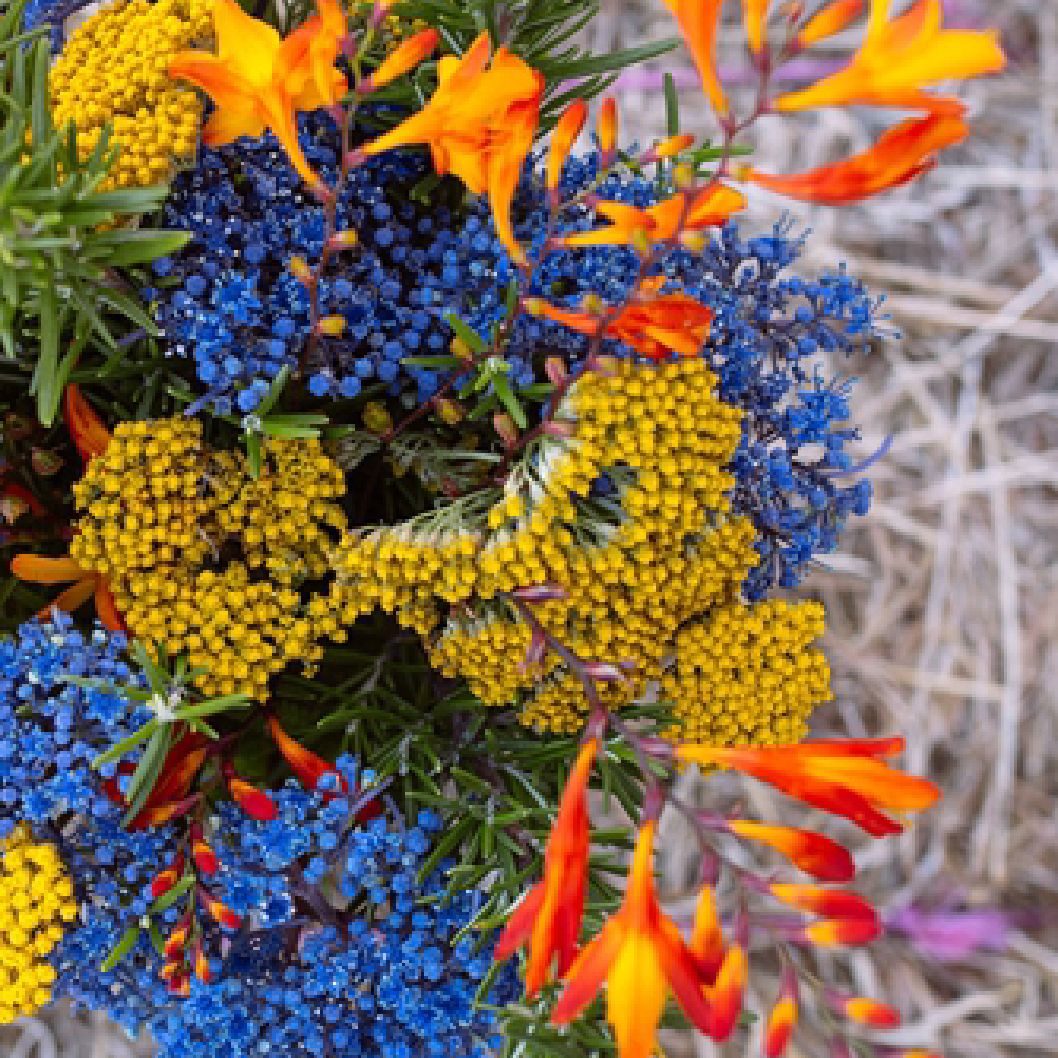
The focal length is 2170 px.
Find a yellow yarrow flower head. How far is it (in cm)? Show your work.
Location: (578, 546)
Edges: (432, 644), (742, 429)
Size in pixels = sqrt((742 - 432)^2 + (644 - 429)^2) = 377 px
Real size: about 6.3 cm
Depth = focal length * real size / size in pixels = 2170 * 6.3 / 377 = 36.3 cm
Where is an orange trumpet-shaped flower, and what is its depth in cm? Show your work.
Location: (555, 888)
Edges: (533, 993), (590, 736)
Size in pixels = sqrt((590 - 533)^2 + (993 - 736)^2) = 263 px
Real size: about 4.2 cm
Depth = focal length * real size / size in pixels = 2170 * 4.2 / 263 = 34.7 cm
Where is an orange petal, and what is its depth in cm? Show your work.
Location: (875, 159)
Edges: (768, 191), (964, 128)
Size in pixels = sqrt((964 - 768)^2 + (191 - 128)^2) = 206 px
Real size: about 3.3 cm
Depth = focal length * real size / size in pixels = 2170 * 3.3 / 206 = 34.8 cm
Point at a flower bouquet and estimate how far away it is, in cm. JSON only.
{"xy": [239, 454], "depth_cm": 38.9}
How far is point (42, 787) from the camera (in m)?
0.372
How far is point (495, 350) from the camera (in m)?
0.379
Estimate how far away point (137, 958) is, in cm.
40.4
